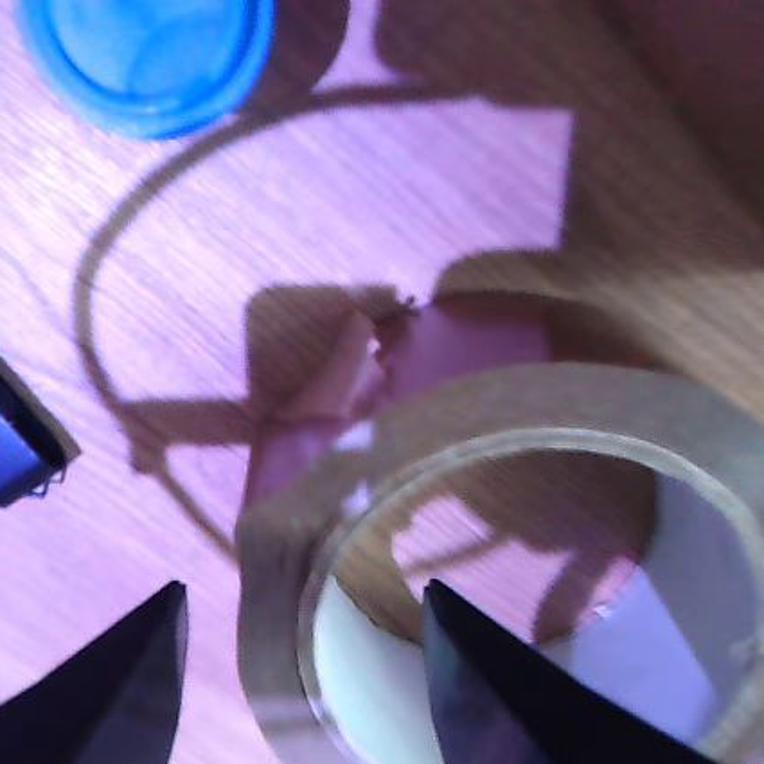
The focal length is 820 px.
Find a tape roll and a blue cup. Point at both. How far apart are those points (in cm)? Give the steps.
Tape roll: pixel (658, 421), depth ≈ 12.7 cm
Blue cup: pixel (150, 67), depth ≈ 11.8 cm
Gap in the image plane ≈ 9.3 cm
Depth gap = 12.7 - 11.8 = 0.9 cm
Straight-line distance = √(gap in the image plane² + depth gap²) = √(9.3² + 0.9²) = 9.3 cm
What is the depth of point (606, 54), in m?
0.153
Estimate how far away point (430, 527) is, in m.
0.191
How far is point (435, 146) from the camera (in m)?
0.160
